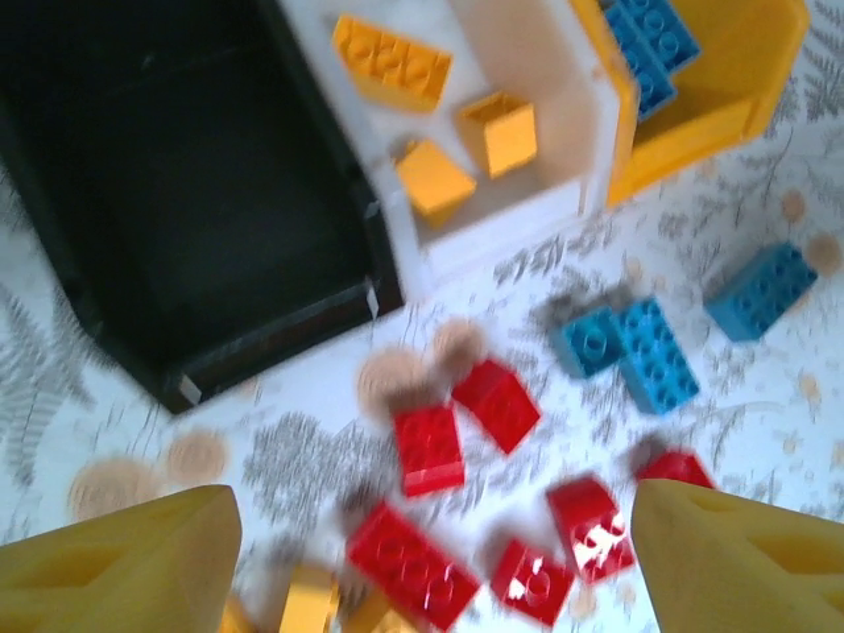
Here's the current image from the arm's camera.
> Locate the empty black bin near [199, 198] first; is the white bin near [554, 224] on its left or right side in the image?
right
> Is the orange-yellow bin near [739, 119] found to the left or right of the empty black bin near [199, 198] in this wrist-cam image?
right
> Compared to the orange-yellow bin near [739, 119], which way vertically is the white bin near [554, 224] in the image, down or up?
down
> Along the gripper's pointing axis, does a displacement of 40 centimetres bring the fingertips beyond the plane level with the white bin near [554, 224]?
yes
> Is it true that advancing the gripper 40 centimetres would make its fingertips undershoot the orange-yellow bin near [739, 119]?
no
